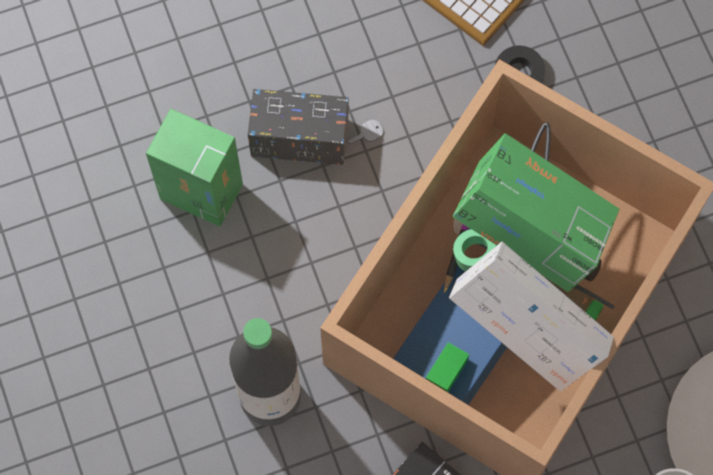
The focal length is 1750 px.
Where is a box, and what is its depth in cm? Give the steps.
Pixel: (532, 317)
Opposite edges: (471, 266), (591, 368)
Size in the image = √((591 - 471)² + (368 - 266)²) = 157 px
Real size ≈ 18.0 cm
Distance from the camera = focal length × real size / size in the image = 1750 × 18.0 / 157 = 200.6 cm
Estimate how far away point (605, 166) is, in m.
2.184
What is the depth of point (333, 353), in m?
2.095
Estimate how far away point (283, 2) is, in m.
2.338
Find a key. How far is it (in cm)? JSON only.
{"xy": [368, 131], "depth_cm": 227.6}
